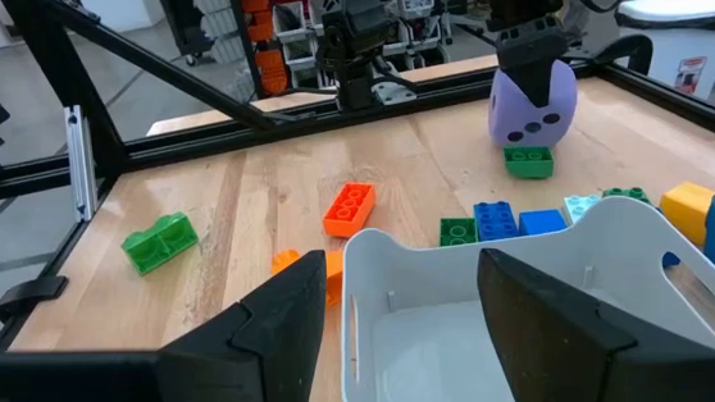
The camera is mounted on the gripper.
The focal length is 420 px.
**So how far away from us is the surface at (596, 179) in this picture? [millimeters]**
I'd estimate 416 millimeters.

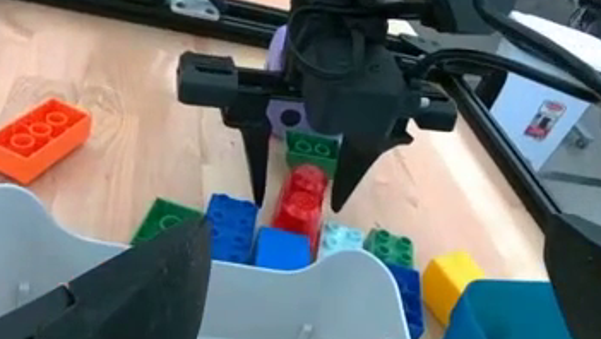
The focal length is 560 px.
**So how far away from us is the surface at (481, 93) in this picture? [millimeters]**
I'd estimate 697 millimeters.

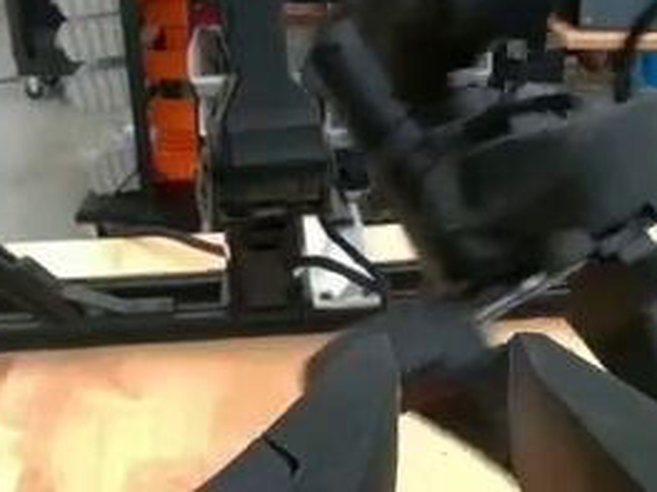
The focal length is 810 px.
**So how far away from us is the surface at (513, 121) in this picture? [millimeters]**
I'd estimate 280 millimeters.

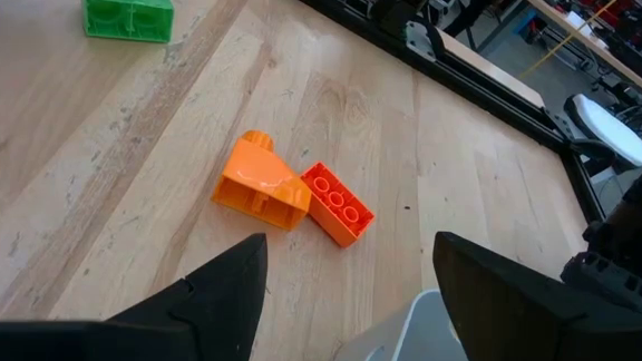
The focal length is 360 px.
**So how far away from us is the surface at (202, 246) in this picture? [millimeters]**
I'd estimate 231 millimeters.

